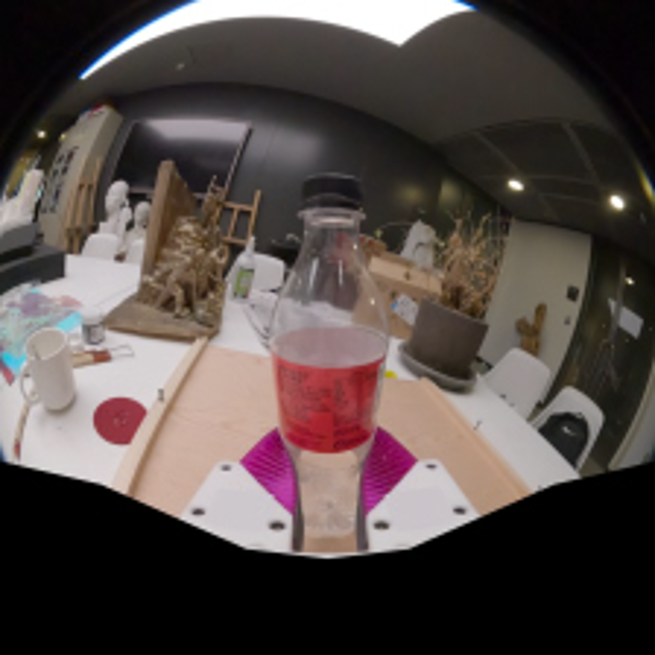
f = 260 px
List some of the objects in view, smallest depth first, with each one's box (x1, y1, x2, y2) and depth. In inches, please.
1. wooden board: [114, 345, 529, 553], 13.4 in
2. brown wooden sculpture: [108, 161, 231, 339], 19.9 in
3. white chair: [126, 240, 146, 266], 46.1 in
4. white chair: [482, 348, 550, 418], 47.7 in
5. white chair: [225, 251, 284, 289], 68.6 in
6. white plaster bust: [120, 202, 152, 251], 69.1 in
7. brown wooden sculpture: [518, 304, 547, 357], 110.5 in

